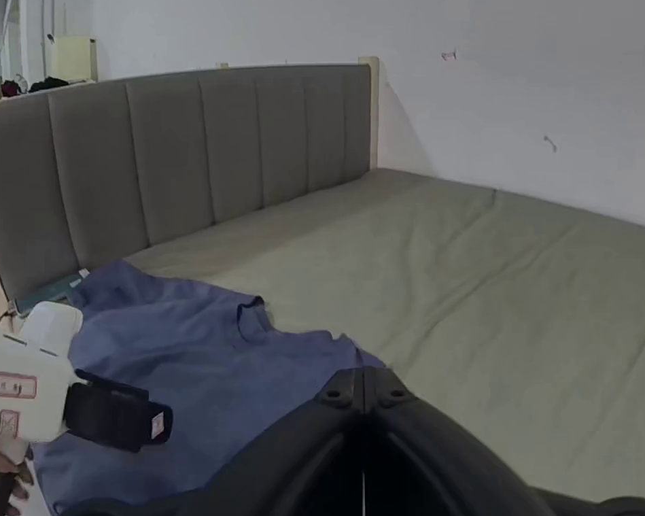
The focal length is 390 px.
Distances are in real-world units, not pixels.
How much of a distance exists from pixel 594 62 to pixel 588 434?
0.90 metres

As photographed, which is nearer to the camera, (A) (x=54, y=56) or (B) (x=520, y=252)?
(B) (x=520, y=252)

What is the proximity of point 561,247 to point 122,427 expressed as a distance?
795mm

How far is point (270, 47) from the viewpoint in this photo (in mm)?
1457

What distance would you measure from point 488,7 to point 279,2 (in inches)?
34.47

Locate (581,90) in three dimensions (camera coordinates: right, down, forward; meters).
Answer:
(0.671, -0.424, 0.784)

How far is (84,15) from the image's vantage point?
295.7cm

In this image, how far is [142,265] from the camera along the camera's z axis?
0.71 metres

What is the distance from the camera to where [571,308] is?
521 mm

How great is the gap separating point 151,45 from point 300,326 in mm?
2445

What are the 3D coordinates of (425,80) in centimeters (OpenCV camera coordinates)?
(31.7, -55.0, 108.3)

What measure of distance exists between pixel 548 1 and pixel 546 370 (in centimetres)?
92.9

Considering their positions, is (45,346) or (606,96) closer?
(45,346)

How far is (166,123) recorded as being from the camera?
2.361 ft

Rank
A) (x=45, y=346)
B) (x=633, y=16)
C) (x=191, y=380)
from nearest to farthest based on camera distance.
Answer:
(x=45, y=346) → (x=191, y=380) → (x=633, y=16)

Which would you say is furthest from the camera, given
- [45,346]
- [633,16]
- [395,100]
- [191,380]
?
[395,100]

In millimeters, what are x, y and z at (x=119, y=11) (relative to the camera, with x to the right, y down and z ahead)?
(-1664, -1865, 2359)

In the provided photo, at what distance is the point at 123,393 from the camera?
281mm

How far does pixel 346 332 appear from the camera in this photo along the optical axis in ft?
1.72

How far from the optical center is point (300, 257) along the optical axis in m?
0.72

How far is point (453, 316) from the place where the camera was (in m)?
0.54

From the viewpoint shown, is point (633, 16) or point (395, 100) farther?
point (395, 100)

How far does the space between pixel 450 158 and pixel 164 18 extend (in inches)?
78.05
